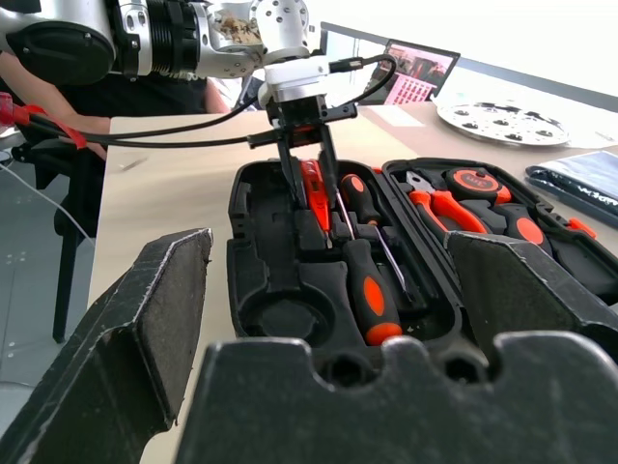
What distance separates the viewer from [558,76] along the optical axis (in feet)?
2.774

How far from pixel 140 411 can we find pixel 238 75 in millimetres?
350

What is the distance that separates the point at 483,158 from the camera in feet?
1.756

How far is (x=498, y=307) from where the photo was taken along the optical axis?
80mm

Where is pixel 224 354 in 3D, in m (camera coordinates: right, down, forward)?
(-0.011, 0.017, 0.051)

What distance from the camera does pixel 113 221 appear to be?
13.63 inches

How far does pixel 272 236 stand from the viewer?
1.032ft

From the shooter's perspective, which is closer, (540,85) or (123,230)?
(123,230)

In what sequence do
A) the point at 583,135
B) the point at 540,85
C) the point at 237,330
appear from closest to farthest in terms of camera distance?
the point at 237,330 < the point at 583,135 < the point at 540,85

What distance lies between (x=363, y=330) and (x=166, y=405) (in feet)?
0.589

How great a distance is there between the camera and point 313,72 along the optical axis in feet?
0.962

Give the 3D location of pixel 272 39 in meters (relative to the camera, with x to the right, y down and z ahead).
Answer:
(-0.027, -0.151, 0.309)

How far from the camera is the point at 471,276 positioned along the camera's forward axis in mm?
92

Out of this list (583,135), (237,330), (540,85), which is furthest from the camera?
(540,85)

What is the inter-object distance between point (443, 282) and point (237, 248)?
0.145m

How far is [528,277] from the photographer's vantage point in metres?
0.070

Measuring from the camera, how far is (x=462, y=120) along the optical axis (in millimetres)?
651

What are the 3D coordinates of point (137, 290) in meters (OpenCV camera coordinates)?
(-0.029, 0.011, 0.065)

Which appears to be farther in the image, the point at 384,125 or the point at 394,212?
the point at 384,125

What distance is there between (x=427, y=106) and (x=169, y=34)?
53.8 cm

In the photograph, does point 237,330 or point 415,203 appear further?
point 415,203

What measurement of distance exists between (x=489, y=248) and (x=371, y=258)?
201 mm

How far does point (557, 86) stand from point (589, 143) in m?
0.324
